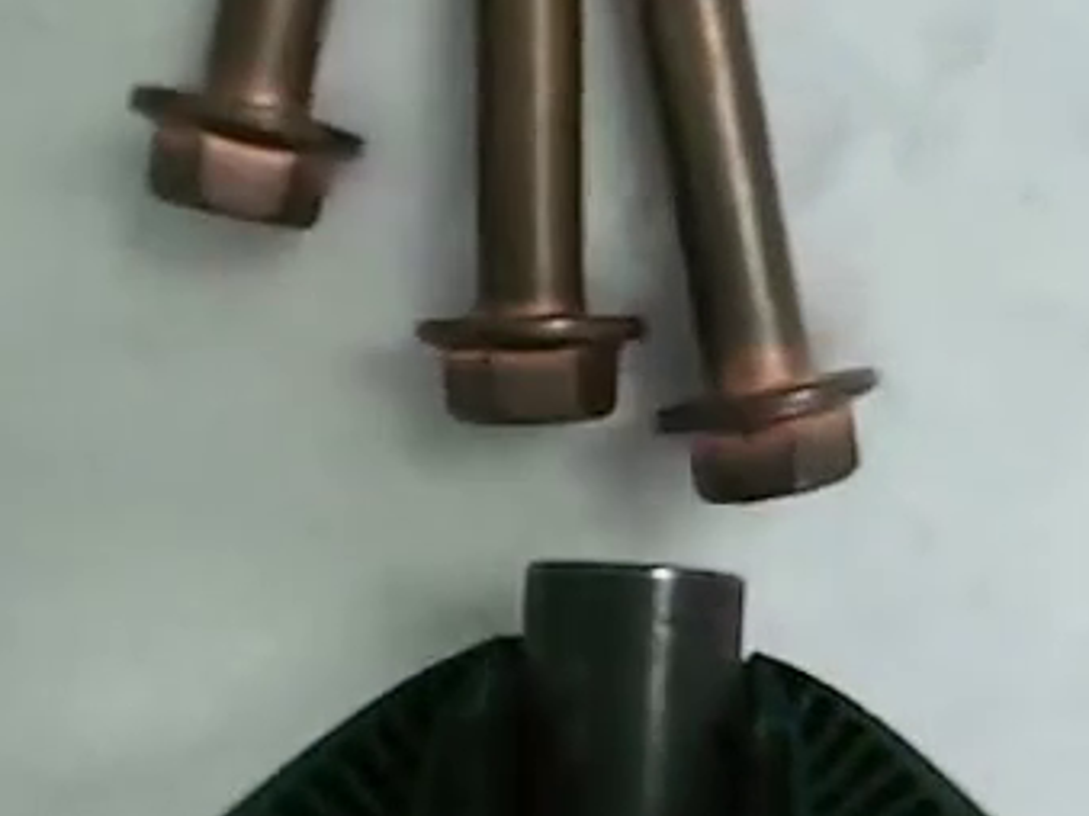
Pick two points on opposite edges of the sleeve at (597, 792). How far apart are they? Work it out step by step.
True size: about 1.8 cm
Opposite edges: (520, 787), (741, 803)
Apparent size = sqrt((741 - 520)^2 + (803 - 787)^2) = 222 px
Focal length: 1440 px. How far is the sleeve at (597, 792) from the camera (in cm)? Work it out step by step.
Depth = focal length * true size / apparent size = 1440 * 1.8 / 222 = 11.7 cm
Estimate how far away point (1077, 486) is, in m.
0.145
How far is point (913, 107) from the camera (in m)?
0.141
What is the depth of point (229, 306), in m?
0.145
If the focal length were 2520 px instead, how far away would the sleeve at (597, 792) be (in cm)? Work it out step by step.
Depth = focal length * true size / apparent size = 2520 * 1.8 / 222 = 20.4 cm
